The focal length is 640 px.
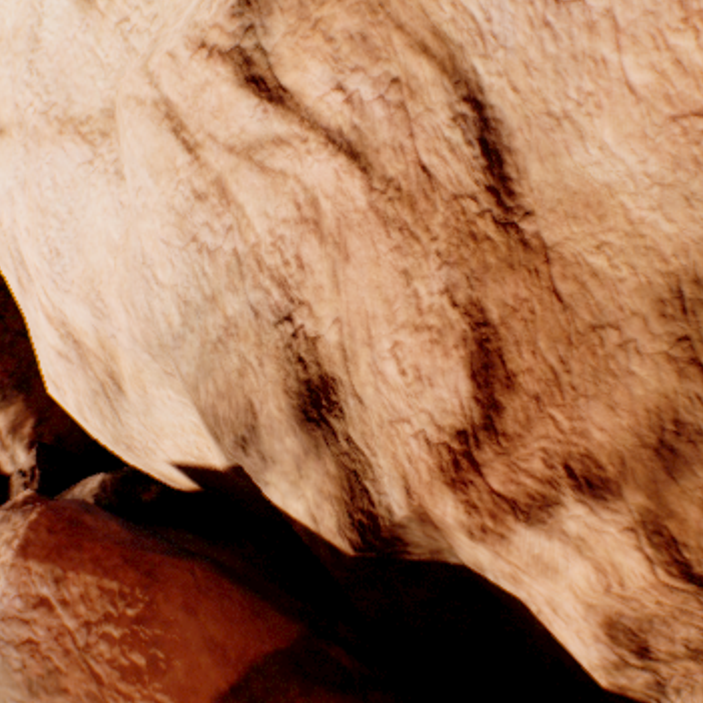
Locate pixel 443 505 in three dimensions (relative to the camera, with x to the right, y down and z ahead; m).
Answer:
(0.48, 0.79, 3.47)

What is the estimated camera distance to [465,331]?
3210 millimetres

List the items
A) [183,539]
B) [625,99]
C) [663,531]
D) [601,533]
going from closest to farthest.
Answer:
[625,99]
[663,531]
[601,533]
[183,539]

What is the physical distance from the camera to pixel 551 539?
11.0 feet

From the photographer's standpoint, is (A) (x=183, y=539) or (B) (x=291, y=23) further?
(A) (x=183, y=539)

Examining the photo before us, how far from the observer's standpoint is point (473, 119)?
296 centimetres

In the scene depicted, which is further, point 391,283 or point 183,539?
point 183,539

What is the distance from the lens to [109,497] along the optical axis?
613 centimetres

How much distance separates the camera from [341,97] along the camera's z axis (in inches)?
127

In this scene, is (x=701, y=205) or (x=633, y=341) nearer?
(x=701, y=205)

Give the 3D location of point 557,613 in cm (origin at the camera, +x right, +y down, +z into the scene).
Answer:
(110, 138, 364)

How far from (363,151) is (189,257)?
4.86ft

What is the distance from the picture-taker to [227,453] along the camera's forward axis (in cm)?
440

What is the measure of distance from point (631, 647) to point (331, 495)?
1.74m

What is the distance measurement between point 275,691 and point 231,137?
124 inches

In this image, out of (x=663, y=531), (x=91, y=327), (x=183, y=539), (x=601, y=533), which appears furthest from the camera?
(x=91, y=327)

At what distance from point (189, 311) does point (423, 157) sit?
6.45ft

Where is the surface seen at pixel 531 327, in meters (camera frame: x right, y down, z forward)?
(0.85, -0.13, 3.09)

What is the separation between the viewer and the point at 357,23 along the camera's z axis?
3.08 metres

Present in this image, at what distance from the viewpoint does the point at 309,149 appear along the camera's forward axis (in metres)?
3.39

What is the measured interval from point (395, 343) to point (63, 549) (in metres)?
2.48

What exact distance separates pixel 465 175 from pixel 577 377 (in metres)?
1.09

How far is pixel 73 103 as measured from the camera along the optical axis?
5.20 meters
